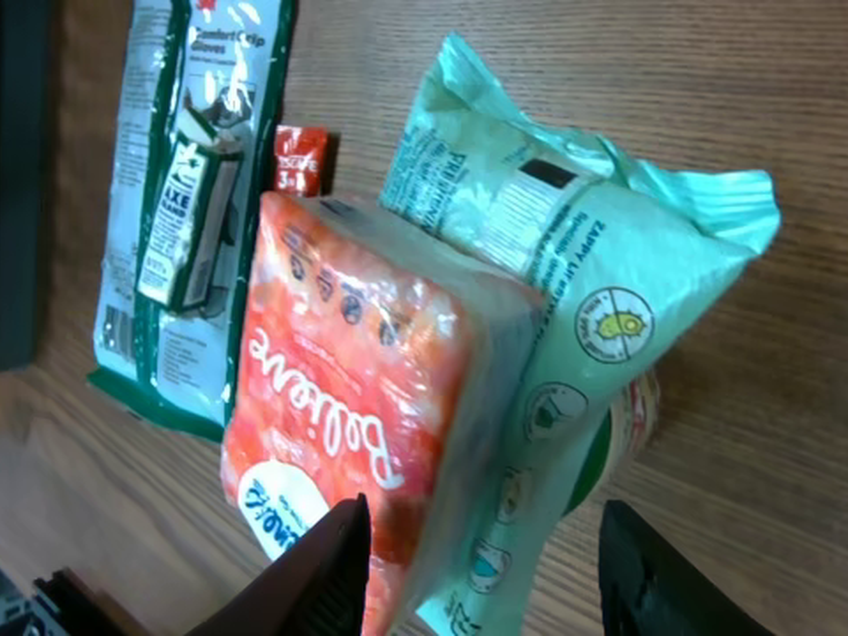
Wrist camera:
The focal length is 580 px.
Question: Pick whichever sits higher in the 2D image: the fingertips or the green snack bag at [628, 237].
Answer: The green snack bag at [628, 237].

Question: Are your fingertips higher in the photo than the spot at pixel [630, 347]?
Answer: No.

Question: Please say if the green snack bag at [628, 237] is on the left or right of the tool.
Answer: Right.

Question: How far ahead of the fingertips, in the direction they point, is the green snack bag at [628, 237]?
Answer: About 2.0cm.

